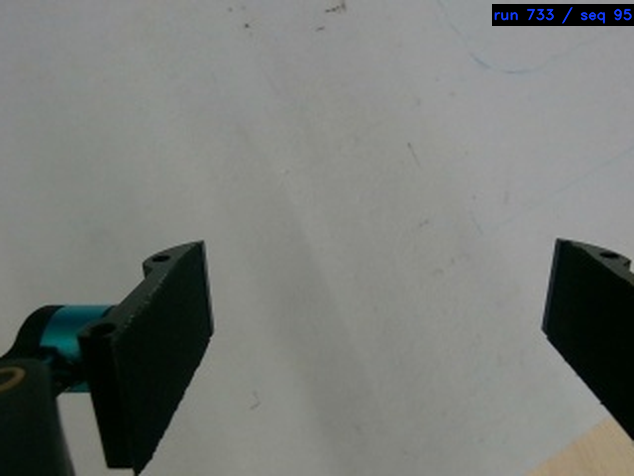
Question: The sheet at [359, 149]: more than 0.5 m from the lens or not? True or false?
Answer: false

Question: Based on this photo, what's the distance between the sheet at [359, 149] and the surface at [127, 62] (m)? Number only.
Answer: 0.133

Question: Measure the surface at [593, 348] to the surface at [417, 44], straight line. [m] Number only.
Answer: 0.217

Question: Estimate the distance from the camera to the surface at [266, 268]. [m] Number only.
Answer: 0.226

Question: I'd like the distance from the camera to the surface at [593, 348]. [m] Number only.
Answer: 0.085

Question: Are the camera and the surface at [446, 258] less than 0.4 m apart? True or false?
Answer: true

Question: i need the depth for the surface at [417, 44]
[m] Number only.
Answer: 0.253

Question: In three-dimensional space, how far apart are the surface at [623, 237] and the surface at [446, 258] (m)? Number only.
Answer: 0.113

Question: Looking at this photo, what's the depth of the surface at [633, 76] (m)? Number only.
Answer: 0.267

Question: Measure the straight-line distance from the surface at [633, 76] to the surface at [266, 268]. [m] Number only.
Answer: 0.261

